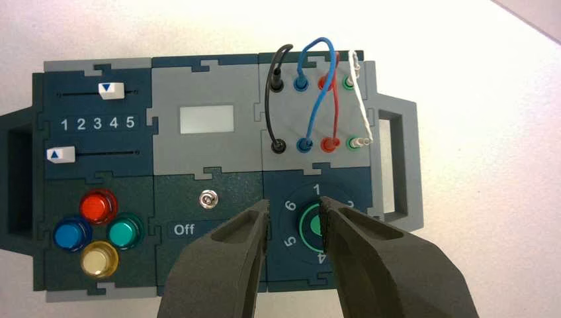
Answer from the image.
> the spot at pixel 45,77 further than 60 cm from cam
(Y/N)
N
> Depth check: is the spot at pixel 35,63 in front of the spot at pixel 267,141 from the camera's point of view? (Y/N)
N
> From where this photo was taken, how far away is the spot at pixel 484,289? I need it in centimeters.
34.4
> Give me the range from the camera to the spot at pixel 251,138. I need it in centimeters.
26.0
